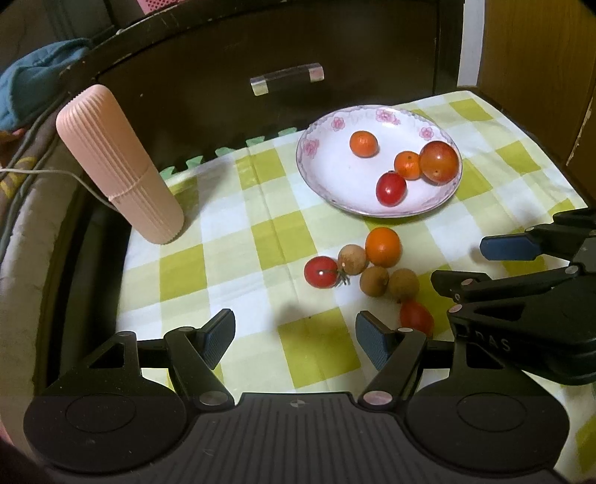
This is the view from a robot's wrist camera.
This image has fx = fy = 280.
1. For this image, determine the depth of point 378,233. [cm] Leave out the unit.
23.0
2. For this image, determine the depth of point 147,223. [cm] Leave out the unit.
25.4
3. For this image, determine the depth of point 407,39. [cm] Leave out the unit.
26.9
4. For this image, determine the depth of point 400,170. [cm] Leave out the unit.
26.9
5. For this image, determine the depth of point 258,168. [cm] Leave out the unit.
33.0
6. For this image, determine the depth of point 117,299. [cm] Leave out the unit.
26.2
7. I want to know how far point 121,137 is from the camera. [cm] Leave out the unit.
18.4
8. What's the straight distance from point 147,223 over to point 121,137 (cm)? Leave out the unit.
9.6
